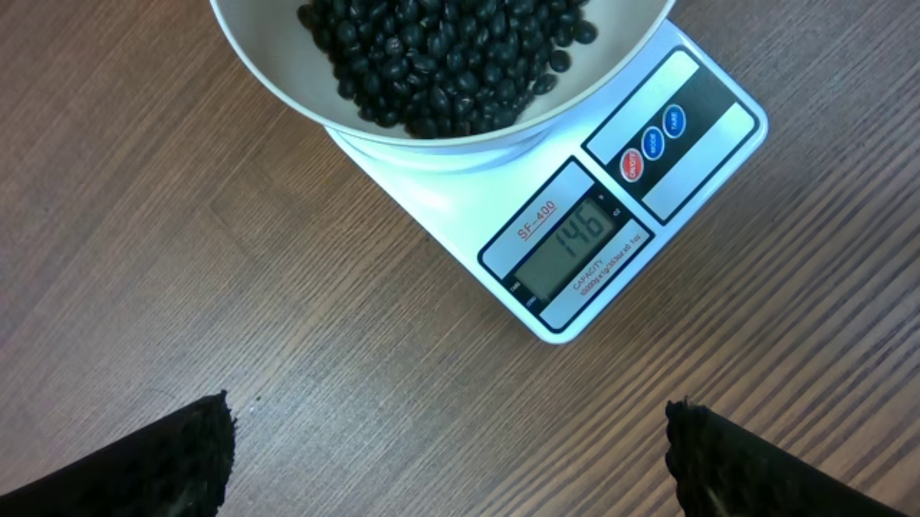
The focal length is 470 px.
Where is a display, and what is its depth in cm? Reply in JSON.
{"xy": [569, 244], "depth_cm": 22.3}
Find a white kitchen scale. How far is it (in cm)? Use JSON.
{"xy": [557, 220], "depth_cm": 22.3}
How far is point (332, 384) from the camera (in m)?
0.25
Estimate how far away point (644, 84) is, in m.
0.22
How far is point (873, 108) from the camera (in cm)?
23.1
